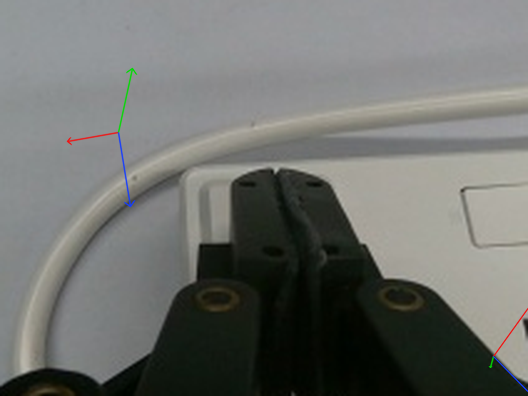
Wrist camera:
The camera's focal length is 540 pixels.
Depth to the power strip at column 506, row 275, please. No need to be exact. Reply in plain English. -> Somewhere near 12 centimetres.
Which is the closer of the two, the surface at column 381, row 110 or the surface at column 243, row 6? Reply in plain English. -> It's the surface at column 381, row 110.
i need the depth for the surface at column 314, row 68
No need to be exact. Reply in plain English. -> I'd estimate 16 centimetres.
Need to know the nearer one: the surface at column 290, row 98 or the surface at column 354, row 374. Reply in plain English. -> the surface at column 354, row 374
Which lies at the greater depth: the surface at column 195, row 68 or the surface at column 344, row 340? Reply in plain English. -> It's the surface at column 195, row 68.
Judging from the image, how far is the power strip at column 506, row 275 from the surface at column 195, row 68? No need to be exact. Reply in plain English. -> roughly 10 centimetres
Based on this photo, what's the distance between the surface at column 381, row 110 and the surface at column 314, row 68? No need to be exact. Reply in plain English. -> I'd say 3 centimetres.
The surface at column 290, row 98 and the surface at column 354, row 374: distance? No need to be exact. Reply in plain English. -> About 10 centimetres.
